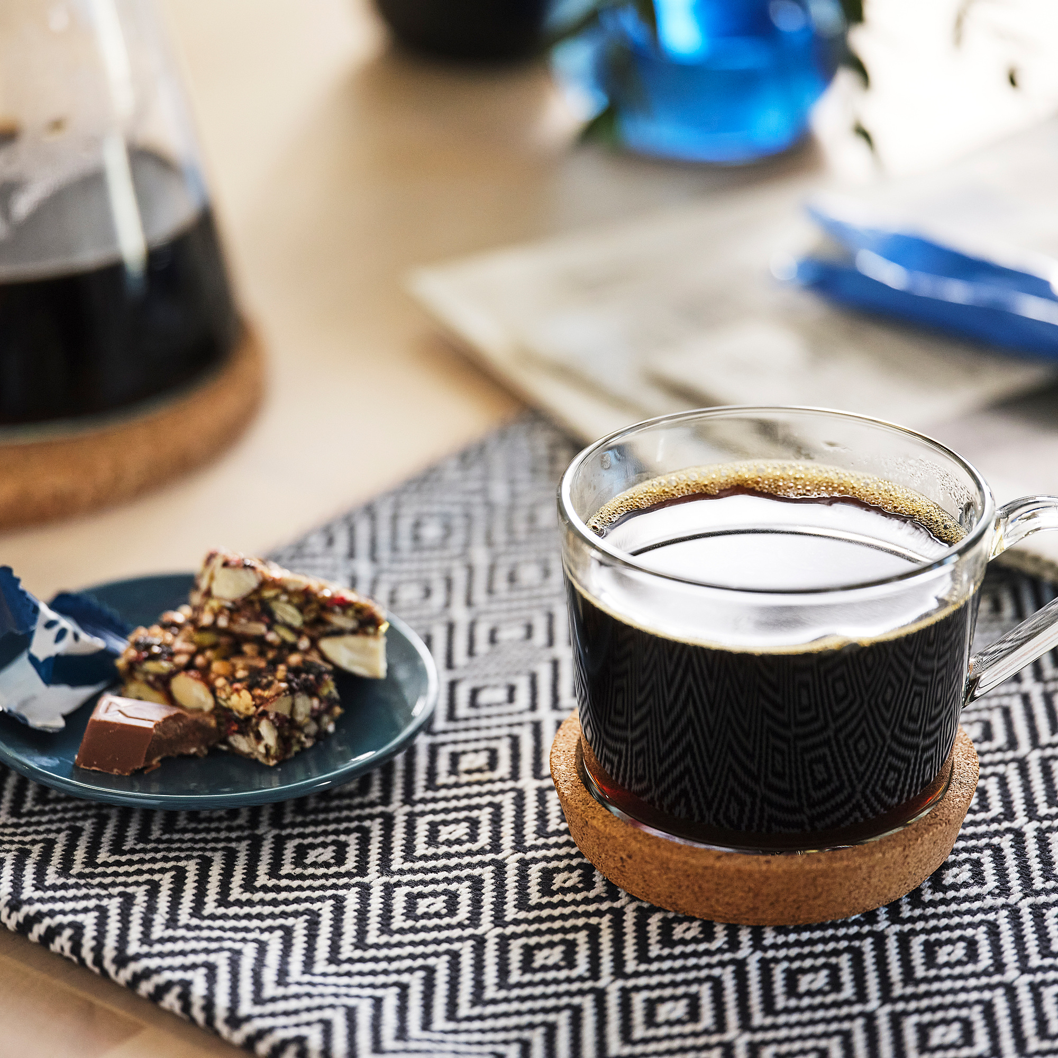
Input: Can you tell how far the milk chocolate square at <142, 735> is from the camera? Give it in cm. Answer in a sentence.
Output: Relative to the camera, the milk chocolate square at <142, 735> sits at a depth of 49.5 centimetres.
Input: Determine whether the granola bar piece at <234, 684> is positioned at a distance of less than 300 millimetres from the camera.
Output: no
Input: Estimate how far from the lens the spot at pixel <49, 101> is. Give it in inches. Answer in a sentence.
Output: Seen from the camera, the spot at pixel <49, 101> lies at a depth of 25.7 inches.
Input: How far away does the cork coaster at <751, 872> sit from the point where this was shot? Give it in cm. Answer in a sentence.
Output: From where the picture was taken, the cork coaster at <751, 872> is about 45.3 centimetres away.
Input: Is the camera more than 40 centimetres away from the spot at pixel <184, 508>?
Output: yes
